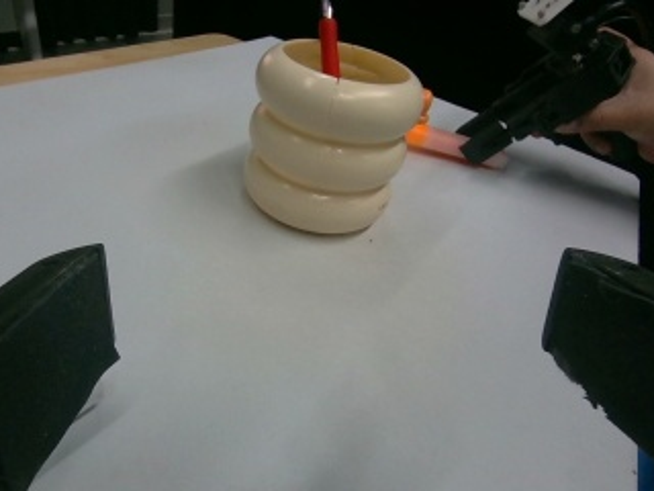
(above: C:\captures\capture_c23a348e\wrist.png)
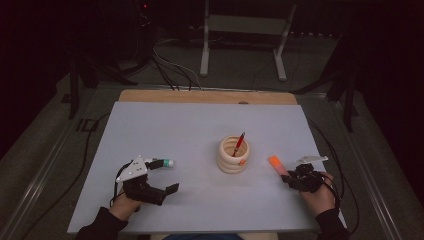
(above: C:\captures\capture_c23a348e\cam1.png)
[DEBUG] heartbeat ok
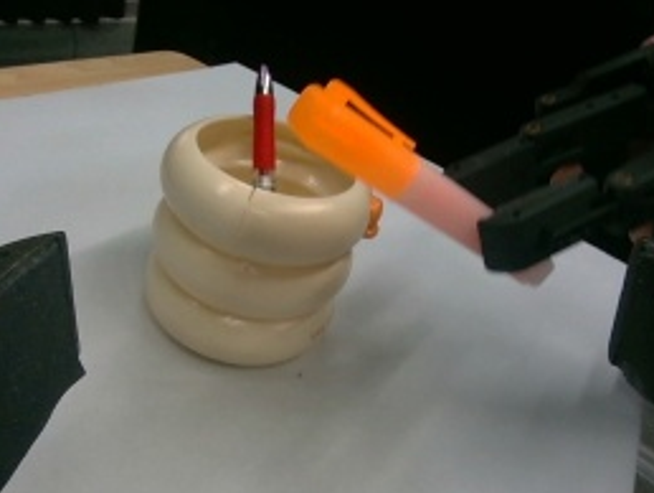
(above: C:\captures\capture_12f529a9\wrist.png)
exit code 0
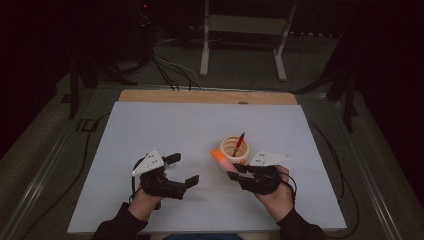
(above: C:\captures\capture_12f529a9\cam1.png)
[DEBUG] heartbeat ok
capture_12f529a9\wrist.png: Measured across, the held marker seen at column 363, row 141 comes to 0.019 m.
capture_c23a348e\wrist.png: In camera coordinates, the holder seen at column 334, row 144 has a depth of 0.251 m.
